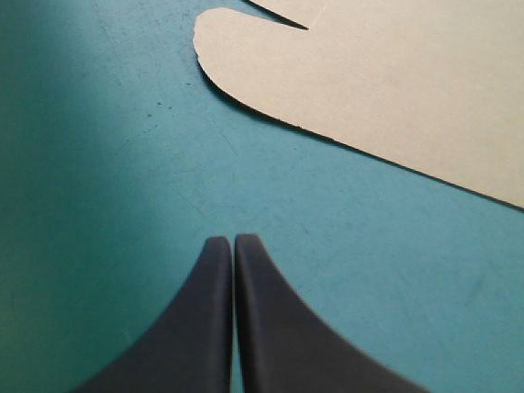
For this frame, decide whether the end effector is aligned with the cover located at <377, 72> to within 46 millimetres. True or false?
False.
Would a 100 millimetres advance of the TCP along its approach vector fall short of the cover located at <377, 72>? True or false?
True.
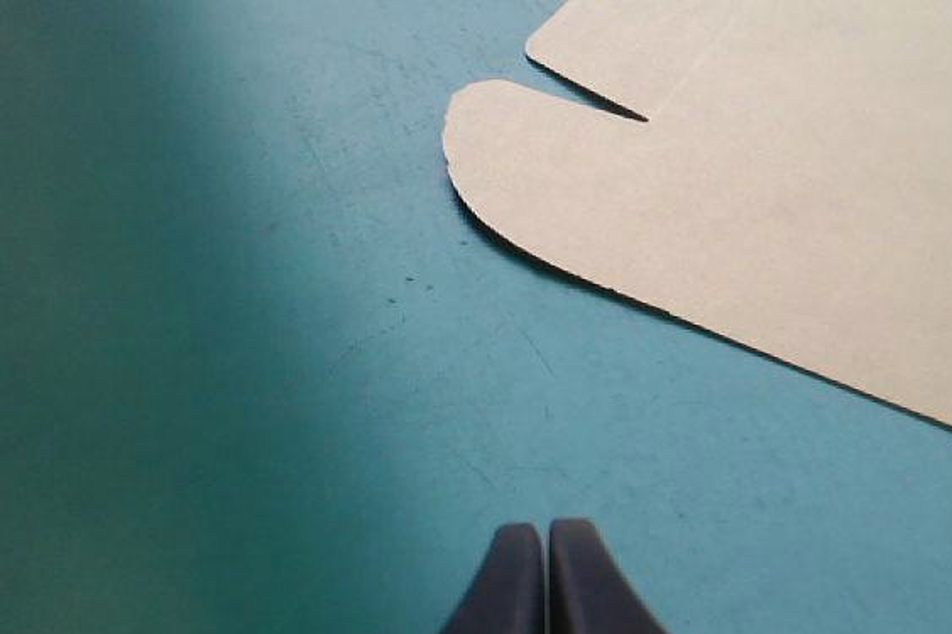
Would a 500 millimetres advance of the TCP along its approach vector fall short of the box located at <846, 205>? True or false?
False.
